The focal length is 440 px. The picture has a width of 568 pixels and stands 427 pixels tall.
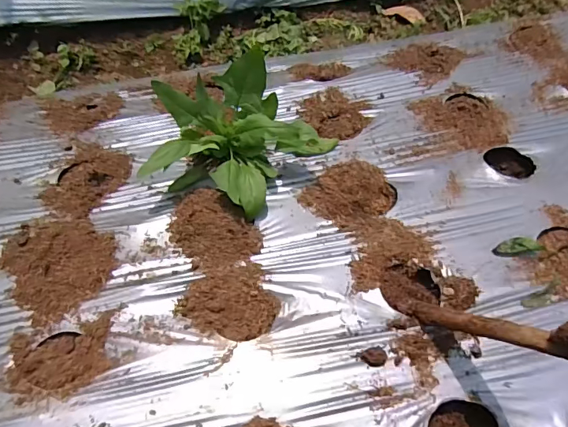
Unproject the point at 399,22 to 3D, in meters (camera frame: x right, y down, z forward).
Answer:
(0.335, -0.558, 1.298)

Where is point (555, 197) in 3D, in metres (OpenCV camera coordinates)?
(0.387, -0.023, 0.642)

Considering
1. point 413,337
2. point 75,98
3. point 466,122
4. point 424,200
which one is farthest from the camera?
point 75,98

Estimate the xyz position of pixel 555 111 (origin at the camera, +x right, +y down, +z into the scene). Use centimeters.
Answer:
(45.8, -17.2, 76.0)

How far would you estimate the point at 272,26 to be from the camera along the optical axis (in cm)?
127.3

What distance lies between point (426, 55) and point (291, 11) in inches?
24.16

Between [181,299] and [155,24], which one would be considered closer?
[181,299]

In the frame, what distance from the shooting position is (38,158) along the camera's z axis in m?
0.697

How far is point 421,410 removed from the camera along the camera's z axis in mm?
473

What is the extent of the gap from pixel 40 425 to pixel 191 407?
15.8 centimetres

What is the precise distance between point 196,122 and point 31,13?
910 millimetres

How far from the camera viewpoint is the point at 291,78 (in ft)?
2.686

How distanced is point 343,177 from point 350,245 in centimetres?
11.1

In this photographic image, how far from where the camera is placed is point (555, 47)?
86.5 centimetres

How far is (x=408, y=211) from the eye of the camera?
0.623m

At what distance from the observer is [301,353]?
0.505m

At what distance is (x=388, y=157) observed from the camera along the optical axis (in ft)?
2.285

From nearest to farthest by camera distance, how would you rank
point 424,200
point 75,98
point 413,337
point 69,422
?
point 69,422
point 413,337
point 424,200
point 75,98

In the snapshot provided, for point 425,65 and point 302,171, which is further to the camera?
point 425,65

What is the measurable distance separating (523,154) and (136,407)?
2.144 ft

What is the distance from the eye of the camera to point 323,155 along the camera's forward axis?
697 mm

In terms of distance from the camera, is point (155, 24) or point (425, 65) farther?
point (155, 24)

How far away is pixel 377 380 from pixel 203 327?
0.681 feet
